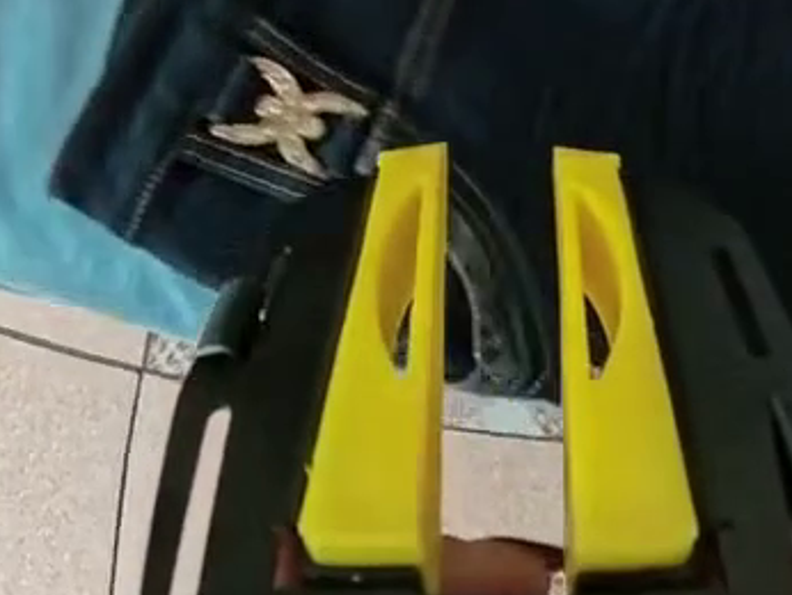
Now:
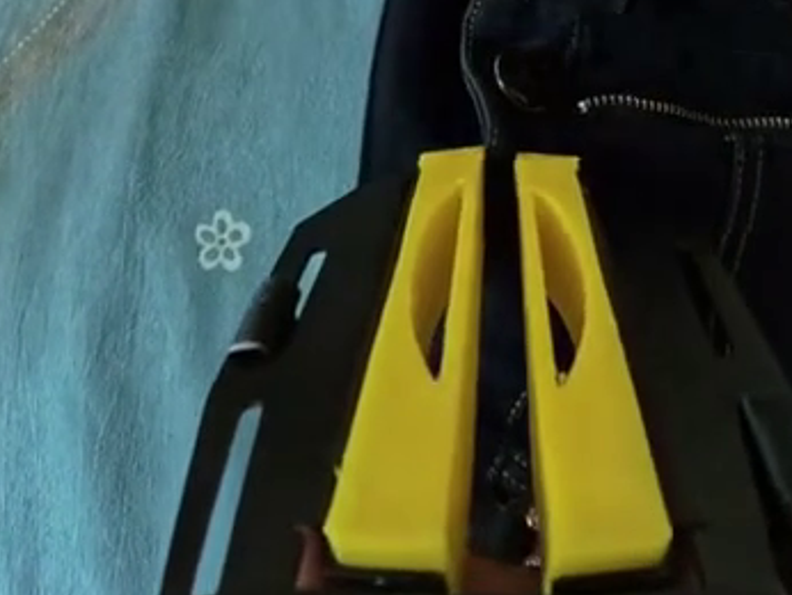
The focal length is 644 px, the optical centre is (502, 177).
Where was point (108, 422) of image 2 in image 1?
out of view
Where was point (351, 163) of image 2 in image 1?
out of view
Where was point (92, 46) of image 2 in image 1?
out of view
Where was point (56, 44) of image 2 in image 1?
out of view
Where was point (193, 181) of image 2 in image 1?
out of view
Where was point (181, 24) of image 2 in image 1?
out of view
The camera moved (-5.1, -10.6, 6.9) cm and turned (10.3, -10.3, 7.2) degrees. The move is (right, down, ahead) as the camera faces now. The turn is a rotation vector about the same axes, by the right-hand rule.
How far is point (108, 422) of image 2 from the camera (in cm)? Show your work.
In image 1: out of view, so can't triangulate
Estimated depth ≈ 18.8 cm
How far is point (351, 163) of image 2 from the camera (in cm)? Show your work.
In image 1: out of view, so can't triangulate
Estimated depth ≈ 23.7 cm
